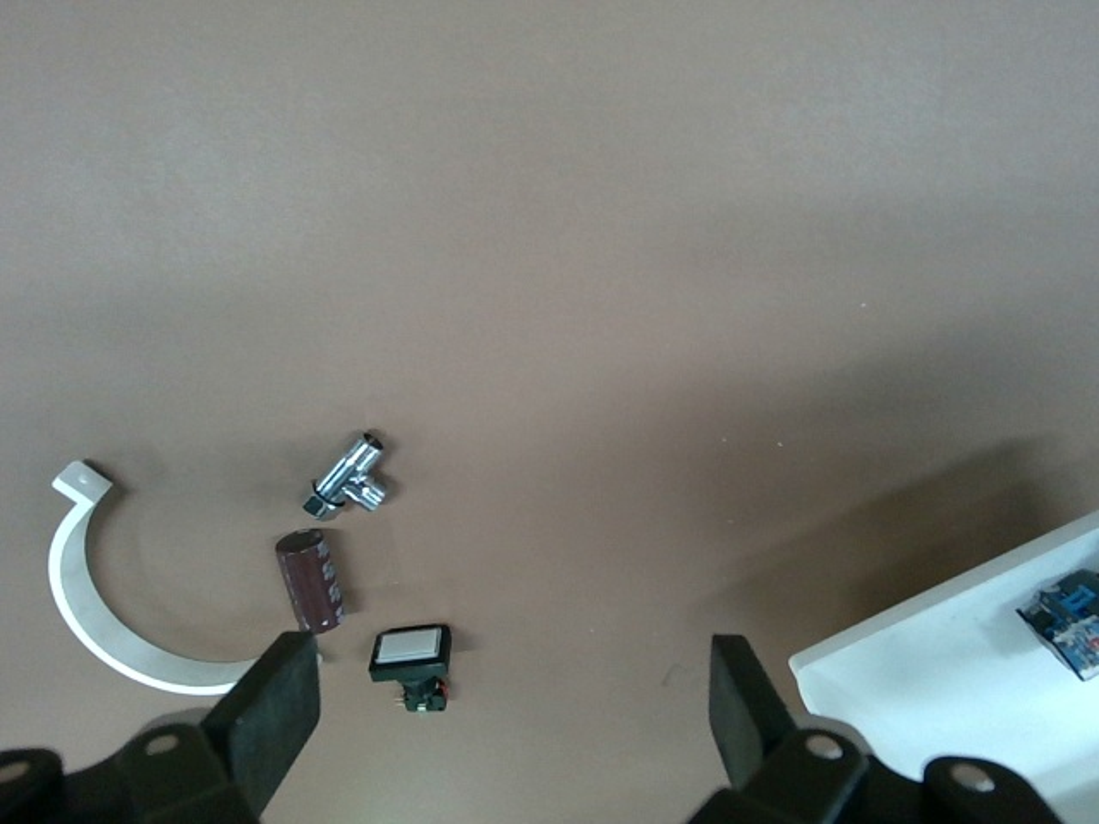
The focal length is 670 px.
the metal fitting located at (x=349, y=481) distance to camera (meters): 0.397
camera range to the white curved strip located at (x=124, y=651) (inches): 17.2
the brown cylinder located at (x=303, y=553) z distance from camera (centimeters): 40.5
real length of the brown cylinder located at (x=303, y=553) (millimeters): 66
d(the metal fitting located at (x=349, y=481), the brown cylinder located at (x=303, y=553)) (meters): 0.055
